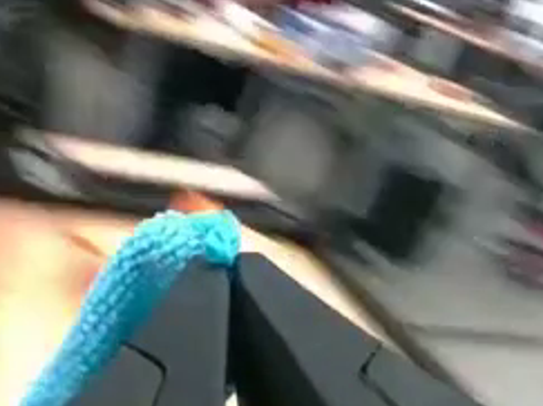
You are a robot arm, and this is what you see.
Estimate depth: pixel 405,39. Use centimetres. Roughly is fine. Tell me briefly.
The distance between the lens and pixel 405,39 is 368 centimetres.

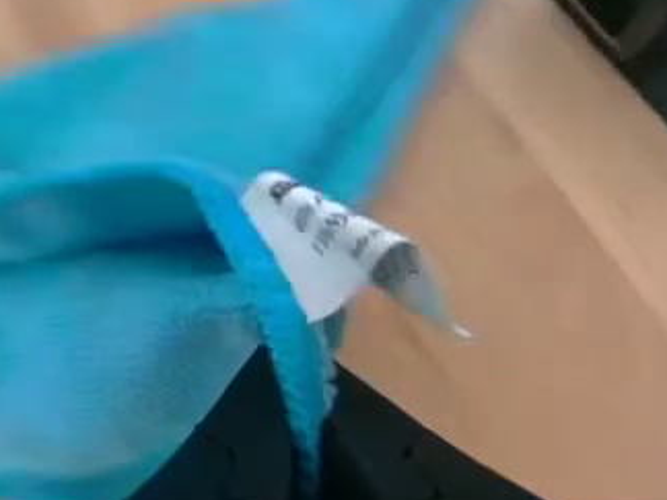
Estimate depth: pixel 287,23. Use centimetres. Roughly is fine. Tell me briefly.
The distance between the lens and pixel 287,23 is 25 centimetres.

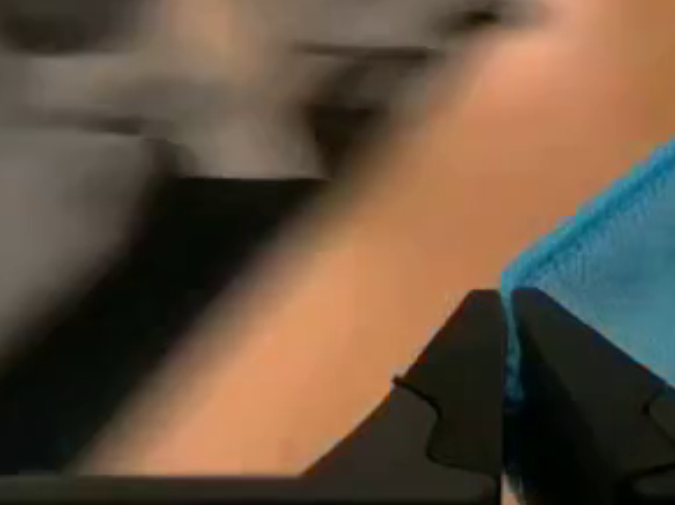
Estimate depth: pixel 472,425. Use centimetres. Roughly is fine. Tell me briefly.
The distance between the lens and pixel 472,425 is 7 centimetres.

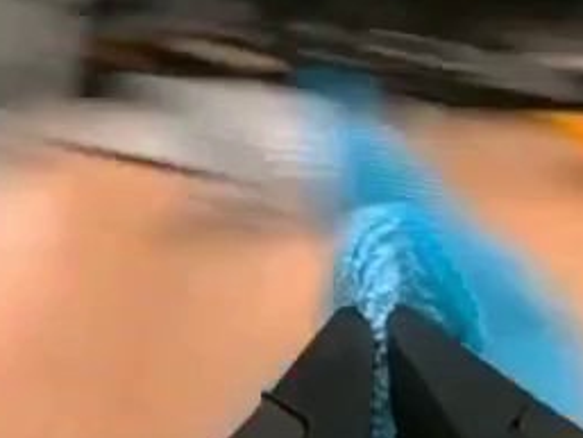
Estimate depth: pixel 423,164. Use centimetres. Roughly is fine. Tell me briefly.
The distance between the lens and pixel 423,164 is 54 centimetres.

